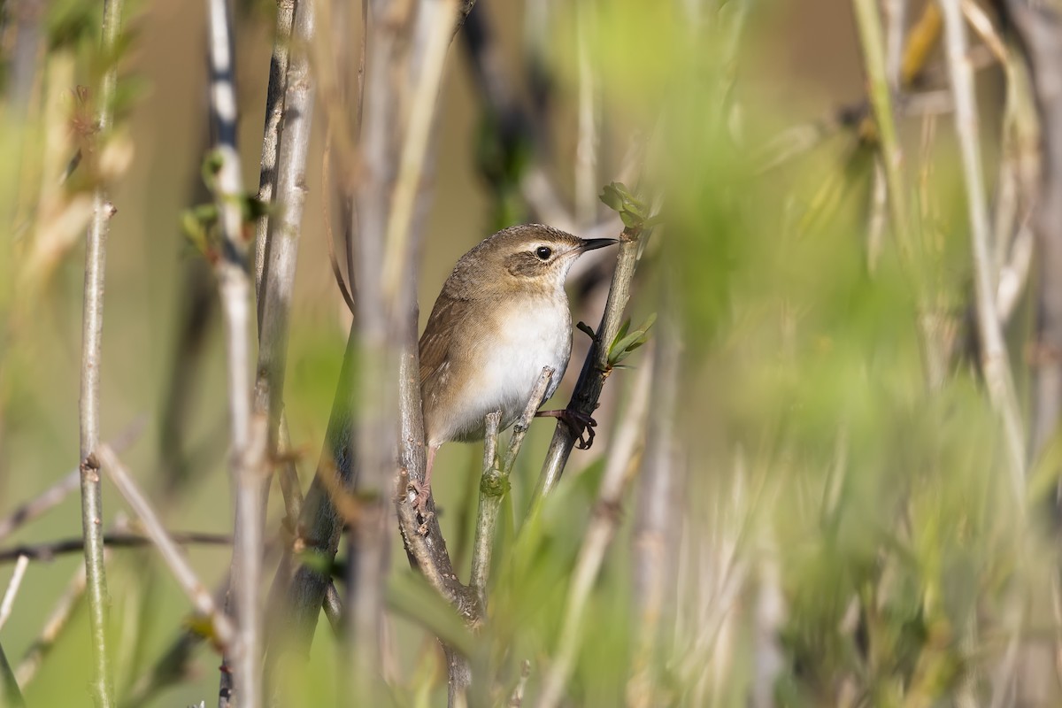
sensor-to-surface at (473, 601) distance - 46.8 cm
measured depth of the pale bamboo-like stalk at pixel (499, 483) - 45.6 cm
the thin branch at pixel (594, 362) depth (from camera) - 49.4 cm
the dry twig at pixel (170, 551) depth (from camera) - 40.7 cm
